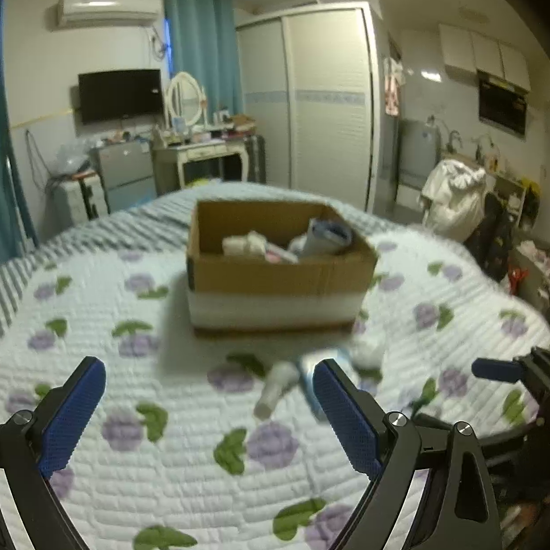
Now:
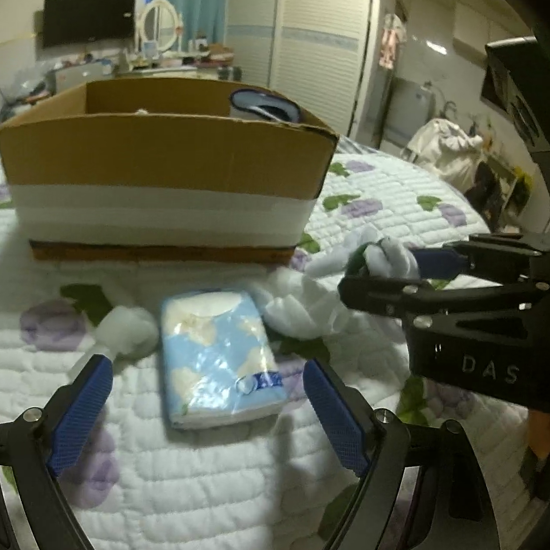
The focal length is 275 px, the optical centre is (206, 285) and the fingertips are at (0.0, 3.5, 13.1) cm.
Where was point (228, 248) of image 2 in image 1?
[320, 324]
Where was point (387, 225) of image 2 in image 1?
[408, 292]
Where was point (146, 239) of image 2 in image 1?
[278, 324]
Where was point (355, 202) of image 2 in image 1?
[386, 280]
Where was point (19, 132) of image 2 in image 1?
[206, 268]
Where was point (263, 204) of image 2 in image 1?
[340, 300]
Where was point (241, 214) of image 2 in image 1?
[327, 307]
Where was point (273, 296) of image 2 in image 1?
[352, 348]
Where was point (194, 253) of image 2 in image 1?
[300, 329]
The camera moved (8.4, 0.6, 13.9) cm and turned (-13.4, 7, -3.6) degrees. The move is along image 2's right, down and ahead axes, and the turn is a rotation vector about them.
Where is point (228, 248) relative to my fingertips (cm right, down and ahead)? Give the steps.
In image 1: (320, 324)
Lens distortion: too large to triangulate
Depth ≈ 19.1 cm
Right of the camera = (x − centre x) × depth / focal length = (228 − 206) × 19.1 / 275 = 1.5 cm
Down from the camera = (y − centre y) × depth / focal length = (248 − 285) × 19.1 / 275 = -2.6 cm
Offset = (right, down, depth) − fingertips = (1.5, -2.6, 19.1) − (0.0, 3.5, 13.1) = (1.5, -6.1, 6.0) cm
Would closing now pinch that exact spot? no
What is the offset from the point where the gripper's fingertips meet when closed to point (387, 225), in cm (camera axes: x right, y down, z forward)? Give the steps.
In image 1: (408, 292)
Lens distortion: too large to triangulate
Depth ≈ 21.0 cm
Right of the camera ≈ 16.7 cm
Down from the camera ≈ -5.6 cm
Offset = (right, down, depth) − fingertips = (16.7, -5.6, 21.0) − (0.0, 3.5, 13.1) = (16.7, -9.1, 7.9) cm
Would closing now pinch that exact spot? no
